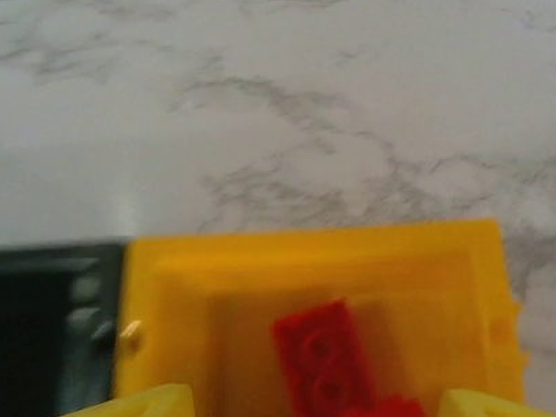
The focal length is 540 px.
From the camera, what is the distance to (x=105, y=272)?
0.182 metres

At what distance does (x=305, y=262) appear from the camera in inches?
6.76

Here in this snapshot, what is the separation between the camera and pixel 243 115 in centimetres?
28.1

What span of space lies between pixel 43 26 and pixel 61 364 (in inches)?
9.09

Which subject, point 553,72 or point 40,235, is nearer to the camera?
point 553,72

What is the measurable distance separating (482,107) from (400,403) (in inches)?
5.68

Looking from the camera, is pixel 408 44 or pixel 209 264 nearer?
pixel 209 264

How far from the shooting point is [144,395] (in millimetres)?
87

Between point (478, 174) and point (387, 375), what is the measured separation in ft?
0.327

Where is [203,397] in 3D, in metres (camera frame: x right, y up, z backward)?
(-0.028, -0.072, -0.207)

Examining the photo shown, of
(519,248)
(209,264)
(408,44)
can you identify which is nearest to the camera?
(209,264)

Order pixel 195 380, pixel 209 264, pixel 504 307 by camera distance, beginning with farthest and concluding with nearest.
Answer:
pixel 195 380
pixel 209 264
pixel 504 307

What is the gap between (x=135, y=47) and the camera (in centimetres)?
31.1

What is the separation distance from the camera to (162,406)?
8.2 cm

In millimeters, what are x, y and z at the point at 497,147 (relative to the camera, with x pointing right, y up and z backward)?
(103, 29, -247)

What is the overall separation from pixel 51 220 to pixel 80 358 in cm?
13.0

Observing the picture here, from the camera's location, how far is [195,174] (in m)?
0.276

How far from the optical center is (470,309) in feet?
0.534

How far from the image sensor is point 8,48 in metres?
0.331

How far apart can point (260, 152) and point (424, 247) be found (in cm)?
12.8

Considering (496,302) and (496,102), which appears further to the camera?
(496,102)

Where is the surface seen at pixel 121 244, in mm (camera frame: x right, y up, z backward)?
(-52, -12, -184)

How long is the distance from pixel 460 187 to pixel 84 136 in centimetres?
19.9
